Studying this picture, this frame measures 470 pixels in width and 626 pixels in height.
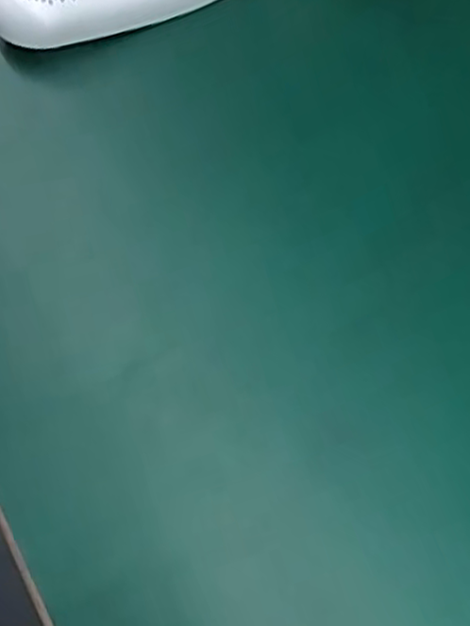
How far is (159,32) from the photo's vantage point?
36.9 cm

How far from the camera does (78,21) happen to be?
13.63 inches

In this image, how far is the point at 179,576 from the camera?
67.4cm

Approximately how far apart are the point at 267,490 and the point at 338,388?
138 mm

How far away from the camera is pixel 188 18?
0.37m

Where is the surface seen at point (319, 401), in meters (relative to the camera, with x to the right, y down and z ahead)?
(0.078, 0.083, 0.625)

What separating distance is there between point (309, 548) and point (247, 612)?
90 millimetres

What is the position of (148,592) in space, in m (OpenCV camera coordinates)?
(-0.088, 0.287, 0.680)

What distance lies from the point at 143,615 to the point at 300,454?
0.23 meters

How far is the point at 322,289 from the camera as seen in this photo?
0.57m

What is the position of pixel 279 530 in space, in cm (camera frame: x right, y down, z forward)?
(4.6, 22.1, 67.9)

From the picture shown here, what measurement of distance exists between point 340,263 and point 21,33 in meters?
0.30

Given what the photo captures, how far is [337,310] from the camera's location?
59.0 centimetres

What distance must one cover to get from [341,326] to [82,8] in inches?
13.72

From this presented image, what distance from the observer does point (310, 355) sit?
606 mm

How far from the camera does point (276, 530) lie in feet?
2.23

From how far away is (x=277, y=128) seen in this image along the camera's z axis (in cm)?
46.8
